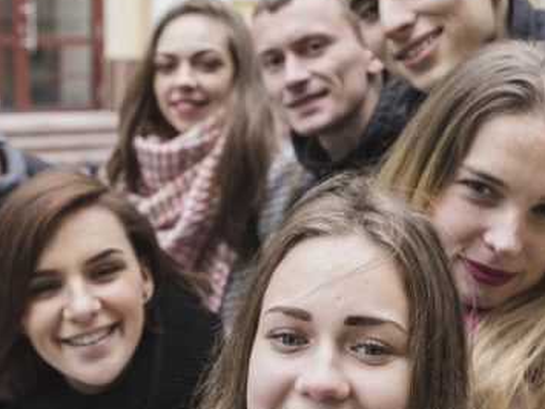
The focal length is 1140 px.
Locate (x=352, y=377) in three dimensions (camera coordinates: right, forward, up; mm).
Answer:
(100, 1416, -215)

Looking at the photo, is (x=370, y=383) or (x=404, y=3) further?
(x=404, y=3)

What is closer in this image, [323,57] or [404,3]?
[404,3]

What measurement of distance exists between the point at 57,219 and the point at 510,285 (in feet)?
3.11

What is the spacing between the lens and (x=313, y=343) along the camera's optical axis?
1.46 metres

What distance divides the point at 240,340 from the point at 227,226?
139 cm

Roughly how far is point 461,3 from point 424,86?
17 cm

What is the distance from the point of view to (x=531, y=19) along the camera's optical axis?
7.46 feet

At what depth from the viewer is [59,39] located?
14.0 metres

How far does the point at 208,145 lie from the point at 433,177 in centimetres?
138

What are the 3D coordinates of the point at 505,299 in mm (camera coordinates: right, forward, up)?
(378, 1851, -153)

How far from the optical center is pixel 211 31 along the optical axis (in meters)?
3.28

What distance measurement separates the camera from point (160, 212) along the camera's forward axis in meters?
3.21

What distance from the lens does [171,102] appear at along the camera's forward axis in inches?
128

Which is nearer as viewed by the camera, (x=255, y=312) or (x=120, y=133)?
(x=255, y=312)

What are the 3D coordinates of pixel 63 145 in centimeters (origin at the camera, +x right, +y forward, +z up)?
(-227, 1244, 64)

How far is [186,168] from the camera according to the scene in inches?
126

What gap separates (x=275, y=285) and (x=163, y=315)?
3.00 feet

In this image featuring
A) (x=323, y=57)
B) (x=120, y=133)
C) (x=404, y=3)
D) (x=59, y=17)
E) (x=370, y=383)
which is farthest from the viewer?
(x=59, y=17)

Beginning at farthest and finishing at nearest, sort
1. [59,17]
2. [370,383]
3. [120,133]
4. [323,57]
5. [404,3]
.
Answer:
[59,17] > [120,133] > [323,57] > [404,3] > [370,383]

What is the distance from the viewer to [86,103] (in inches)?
552

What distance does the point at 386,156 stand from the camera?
212 cm

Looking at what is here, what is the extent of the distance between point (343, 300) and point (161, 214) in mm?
1799
